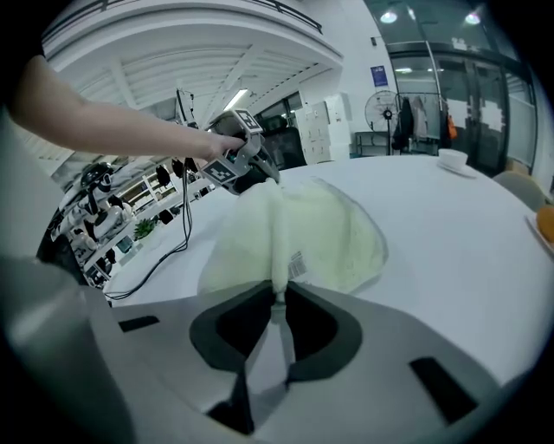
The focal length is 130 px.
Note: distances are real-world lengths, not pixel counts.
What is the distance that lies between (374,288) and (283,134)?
4.057ft

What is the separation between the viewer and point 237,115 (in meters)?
0.194

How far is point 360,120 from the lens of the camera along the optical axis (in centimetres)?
210.4

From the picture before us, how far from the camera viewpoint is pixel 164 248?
0.258m

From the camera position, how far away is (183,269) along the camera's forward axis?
17.9cm

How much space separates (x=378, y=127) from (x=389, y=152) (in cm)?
56.2

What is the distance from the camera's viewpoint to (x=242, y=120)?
0.201m

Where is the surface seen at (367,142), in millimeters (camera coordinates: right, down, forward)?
(1903, -1663, 2251)

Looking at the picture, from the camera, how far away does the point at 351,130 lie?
88.77 inches

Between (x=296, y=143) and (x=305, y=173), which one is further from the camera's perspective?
(x=296, y=143)

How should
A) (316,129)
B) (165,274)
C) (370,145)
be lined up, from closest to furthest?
(165,274), (370,145), (316,129)

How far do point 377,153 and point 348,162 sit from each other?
286.3cm

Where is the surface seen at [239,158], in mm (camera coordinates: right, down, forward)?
(-69, -106, 208)

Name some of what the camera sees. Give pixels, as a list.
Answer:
- towel (302, 229)

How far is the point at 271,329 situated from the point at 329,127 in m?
3.348

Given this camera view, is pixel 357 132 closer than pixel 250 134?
No

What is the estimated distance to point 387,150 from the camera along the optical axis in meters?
2.027

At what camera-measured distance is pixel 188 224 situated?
338 mm
